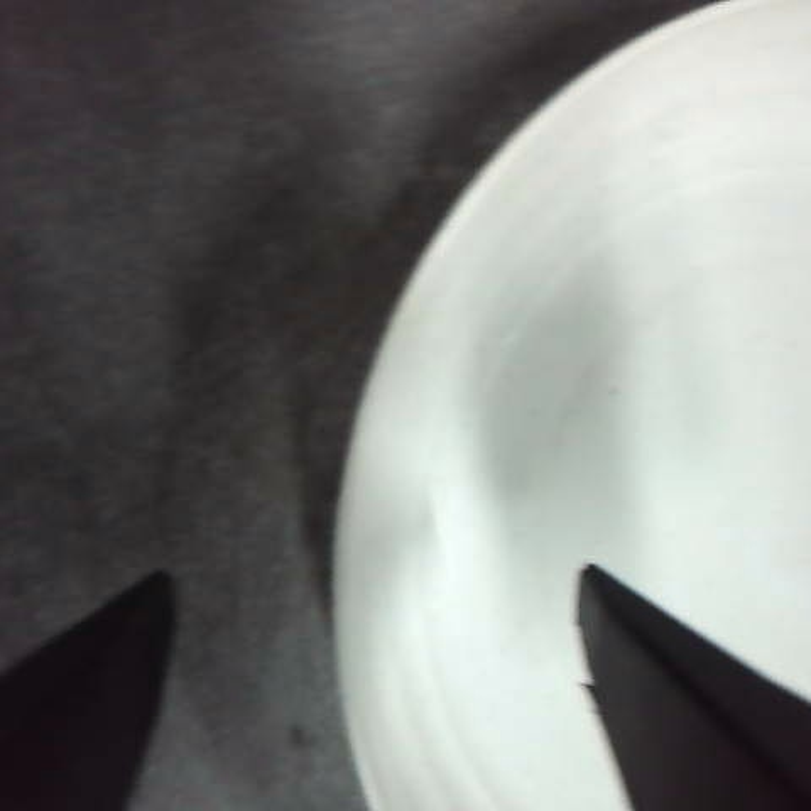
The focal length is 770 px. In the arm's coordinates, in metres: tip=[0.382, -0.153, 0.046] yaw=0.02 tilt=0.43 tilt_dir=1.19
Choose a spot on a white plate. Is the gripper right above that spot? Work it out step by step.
White plate: pixel (641, 370)
Spot straight below the gripper: (380, 587)
Gap right in the image ≈ 0.055 m
Gap up in the image ≈ 0.038 m
Image right, in the arm's axes = (cos(yaw), sin(yaw)) = (cos(0.02), sin(0.02)) = (1.000, 0.020)
Image up, in the arm's axes = (-sin(yaw), cos(yaw)) = (-0.020, 1.000)
Move = gap right × image right + gap up × image up = 0.055 × (1.000, 0.020) + 0.038 × (-0.020, 1.000) = (0.054, 0.039) m
Target = tip + move = (0.382, -0.153) + (0.054, 0.039) = (0.436, -0.114) m
Length of the move = √(0.054² + 0.039²) = 0.067 m
Lined up (within 0.02 m)? 0.067 ≥ 0.02, so no
